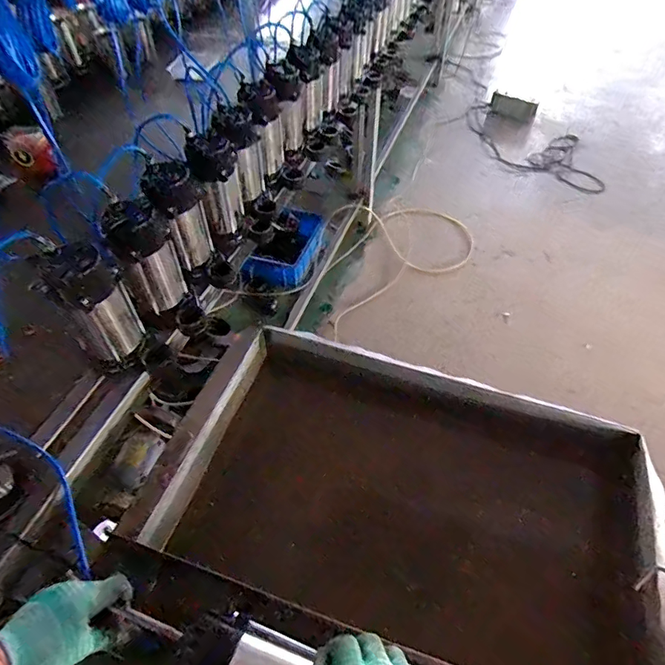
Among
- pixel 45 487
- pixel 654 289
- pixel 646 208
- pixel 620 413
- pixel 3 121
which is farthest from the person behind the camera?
pixel 646 208

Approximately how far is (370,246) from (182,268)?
1427 millimetres

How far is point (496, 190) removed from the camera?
2511 millimetres

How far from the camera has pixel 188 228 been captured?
902 mm

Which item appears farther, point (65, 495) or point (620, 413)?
point (620, 413)

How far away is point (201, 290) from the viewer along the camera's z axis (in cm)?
98.0

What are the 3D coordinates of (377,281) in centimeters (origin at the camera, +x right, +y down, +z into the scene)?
(20.0, -22.6, 204.9)

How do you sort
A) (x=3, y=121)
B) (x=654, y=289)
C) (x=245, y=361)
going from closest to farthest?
(x=245, y=361), (x=3, y=121), (x=654, y=289)

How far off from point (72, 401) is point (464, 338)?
1.487 m

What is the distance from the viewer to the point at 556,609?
82.4 centimetres

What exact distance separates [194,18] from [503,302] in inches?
76.17

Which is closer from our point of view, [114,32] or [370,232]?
[114,32]

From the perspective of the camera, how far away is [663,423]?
1688mm

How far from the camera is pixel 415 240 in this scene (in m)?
2.237

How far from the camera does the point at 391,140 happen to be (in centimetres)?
254.7

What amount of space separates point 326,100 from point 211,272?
72.0 centimetres

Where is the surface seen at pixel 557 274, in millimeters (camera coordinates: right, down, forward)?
(1035, -264, 2116)

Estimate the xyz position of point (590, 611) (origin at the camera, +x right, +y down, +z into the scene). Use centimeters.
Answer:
(44.5, 48.2, 79.4)

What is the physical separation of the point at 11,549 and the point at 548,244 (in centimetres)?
229.9

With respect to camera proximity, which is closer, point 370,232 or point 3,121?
point 3,121

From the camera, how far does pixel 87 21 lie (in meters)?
1.584

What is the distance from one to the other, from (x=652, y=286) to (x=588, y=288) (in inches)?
11.28

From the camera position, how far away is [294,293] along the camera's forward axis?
2.008m
